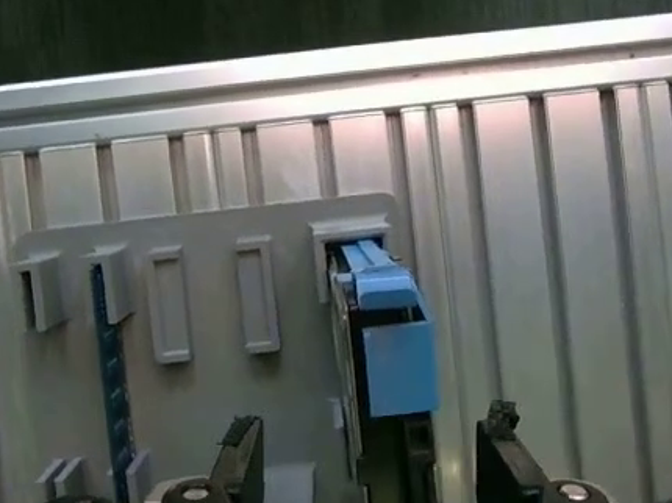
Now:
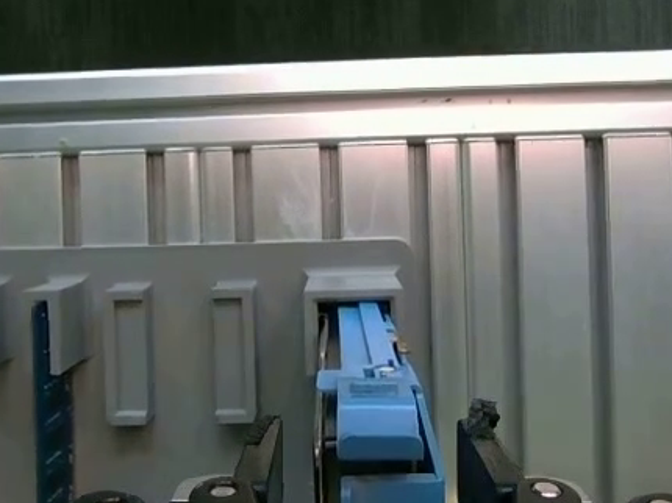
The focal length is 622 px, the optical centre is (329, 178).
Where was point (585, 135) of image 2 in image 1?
[528, 95]
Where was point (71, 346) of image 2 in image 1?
[120, 301]
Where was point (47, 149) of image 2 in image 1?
[83, 141]
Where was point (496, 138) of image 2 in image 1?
[457, 104]
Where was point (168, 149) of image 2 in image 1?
[185, 133]
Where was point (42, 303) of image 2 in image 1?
[97, 266]
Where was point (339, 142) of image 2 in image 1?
[329, 117]
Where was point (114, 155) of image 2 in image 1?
[141, 142]
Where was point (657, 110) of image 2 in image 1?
[584, 71]
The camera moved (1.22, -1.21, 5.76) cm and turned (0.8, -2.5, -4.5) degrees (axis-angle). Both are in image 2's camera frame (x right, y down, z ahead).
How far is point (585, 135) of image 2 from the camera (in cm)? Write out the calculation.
Same point in image 1: (528, 95)
Lens distortion: small
Corrected for the turn = (528, 95) rotated by (-0.8, 2.5, 4.5) degrees = (564, 120)
Parallax in x = 564 − 585 = -21 px
Pixels from centre = 564 − 329 = 235 px
Depth = (focal length × move right − pixels from centre × move ahead) / parallax = (622 × 1.22 − 235 × 5.76) / (-21) = (758.84 − 1353.6) / (-21) = -594.76 / (-21) = 28.3 cm
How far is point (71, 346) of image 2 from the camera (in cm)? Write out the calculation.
Same point in image 1: (120, 301)
Lens distortion: small
Corrected for the turn = (120, 301) rotated by (-0.8, 2.5, 4.5) degrees = (140, 293)
Parallax in x = 140 − 71 = 69 px
Pixels from centre = 140 − 329 = -189 px
Depth = (focal length × move right − pixels from centre × move ahead) / parallax = (622 × 1.22 − (-189) × 5.76) / 69 = (758.84 − (-1088.64)) / 69 = 1847.48 / 69 = 26.8 cm
